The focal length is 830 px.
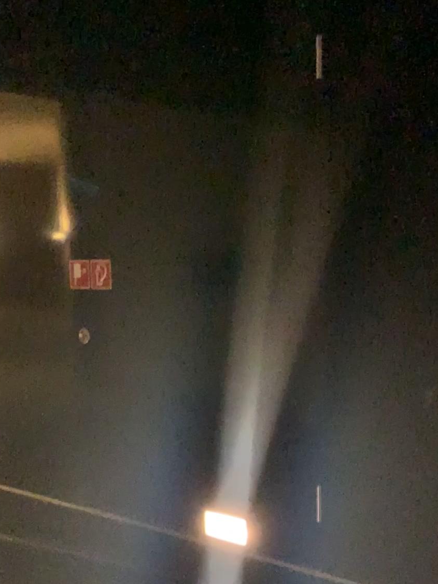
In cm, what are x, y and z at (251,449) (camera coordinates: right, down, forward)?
(15, 72, 377)

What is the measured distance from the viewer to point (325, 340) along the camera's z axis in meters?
3.50

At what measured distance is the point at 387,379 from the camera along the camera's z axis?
3.34 metres

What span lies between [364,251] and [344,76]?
69 centimetres

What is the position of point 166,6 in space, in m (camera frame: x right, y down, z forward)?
(-0.25, -1.30, 3.90)

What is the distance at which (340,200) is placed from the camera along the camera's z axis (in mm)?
3410

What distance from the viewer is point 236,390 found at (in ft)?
12.5

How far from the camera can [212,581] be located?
3.90 metres

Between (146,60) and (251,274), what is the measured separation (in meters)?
1.15

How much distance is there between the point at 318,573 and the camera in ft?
11.8

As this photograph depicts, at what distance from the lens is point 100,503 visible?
4400 mm

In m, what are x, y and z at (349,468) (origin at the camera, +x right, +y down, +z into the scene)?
(0.55, 0.74, 3.49)

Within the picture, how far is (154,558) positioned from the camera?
4136 mm

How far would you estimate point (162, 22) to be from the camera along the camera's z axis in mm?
3921
